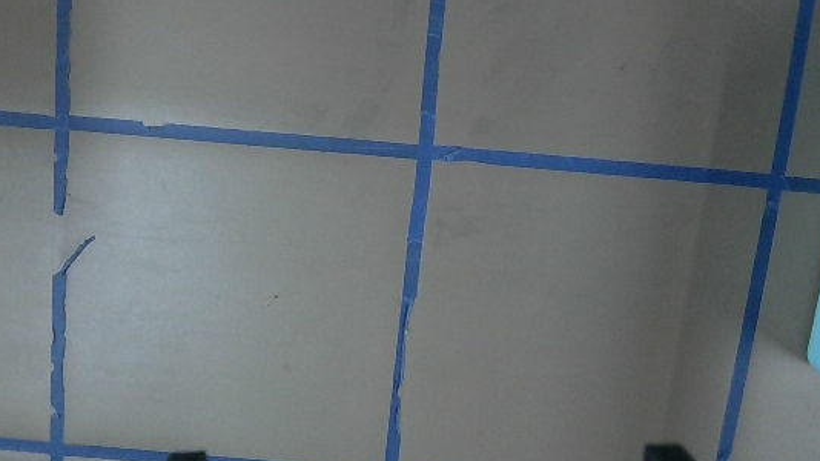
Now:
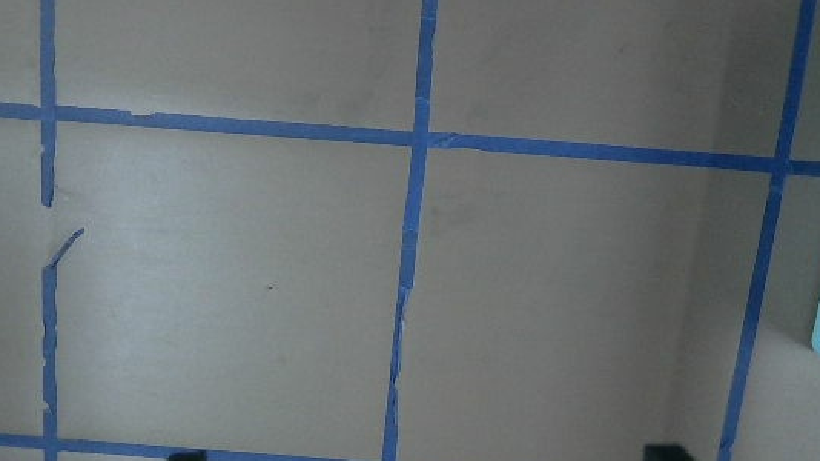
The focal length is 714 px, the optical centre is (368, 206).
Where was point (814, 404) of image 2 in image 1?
[810, 417]
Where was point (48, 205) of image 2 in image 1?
[60, 212]
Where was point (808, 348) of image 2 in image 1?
[804, 361]
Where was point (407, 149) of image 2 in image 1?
[412, 162]
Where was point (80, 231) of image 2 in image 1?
[91, 238]
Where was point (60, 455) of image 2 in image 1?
[66, 460]
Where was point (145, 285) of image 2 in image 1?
[153, 292]
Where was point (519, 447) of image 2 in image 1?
[520, 457]
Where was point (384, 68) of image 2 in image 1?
[391, 83]
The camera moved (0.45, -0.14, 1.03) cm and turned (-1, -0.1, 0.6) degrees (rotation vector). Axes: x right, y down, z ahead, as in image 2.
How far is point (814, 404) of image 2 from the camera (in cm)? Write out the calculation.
Match in image 1: (810, 417)
Lens distortion: small
Corrected for the turn = (810, 417) rotated by (1, 0.1, -0.6) degrees = (812, 399)
Shift in y = 399 − 404 = -5 px, too small to triangulate
Depth ≈ 50.1 cm
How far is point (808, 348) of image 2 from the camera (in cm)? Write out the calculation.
Match in image 1: (804, 361)
Lens distortion: small
Corrected for the turn = (804, 361) rotated by (1, 0.1, -0.6) degrees = (806, 344)
Shift in y = 344 − 348 = -4 px, too small to triangulate
Depth ≈ 49.3 cm
